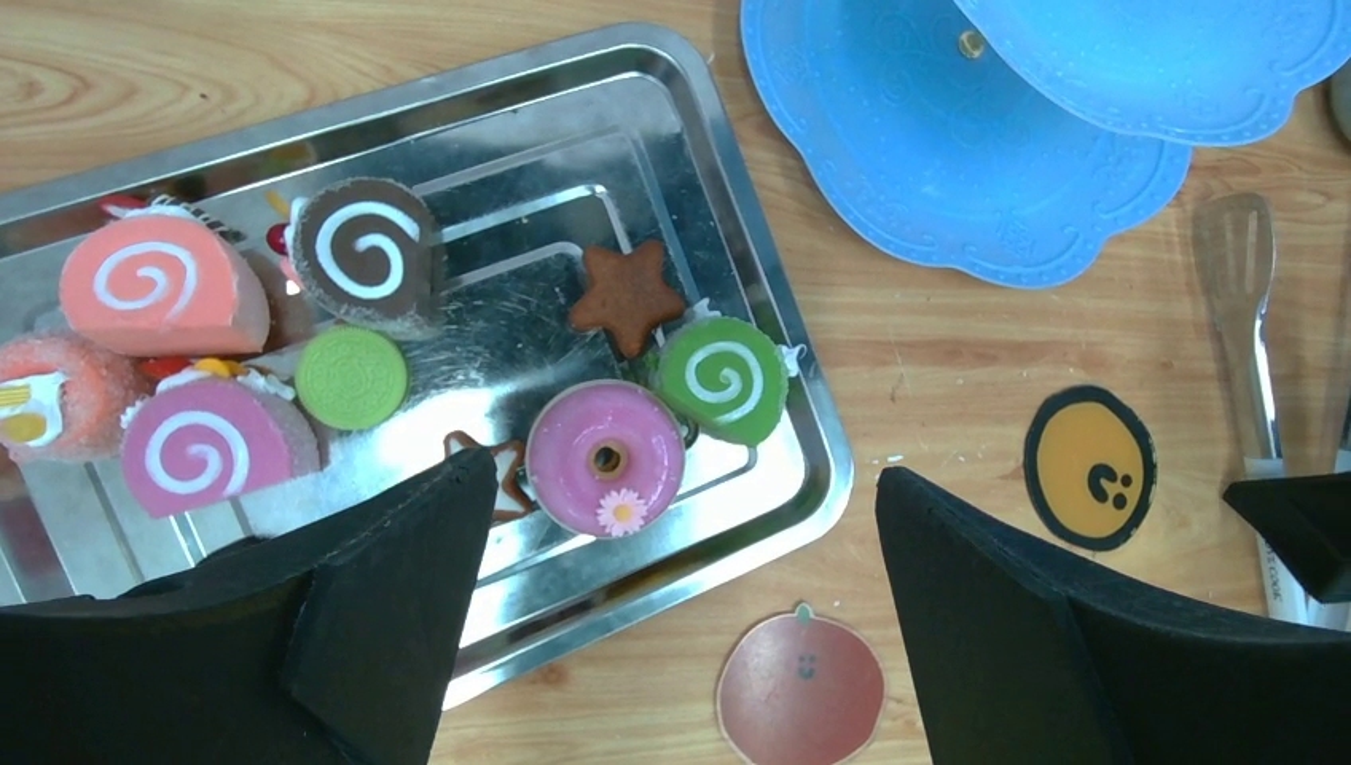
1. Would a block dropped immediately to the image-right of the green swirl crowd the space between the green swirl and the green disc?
no
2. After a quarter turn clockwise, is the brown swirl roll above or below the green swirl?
above
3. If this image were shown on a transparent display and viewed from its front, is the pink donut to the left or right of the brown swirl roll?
right
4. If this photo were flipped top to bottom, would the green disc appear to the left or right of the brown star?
left
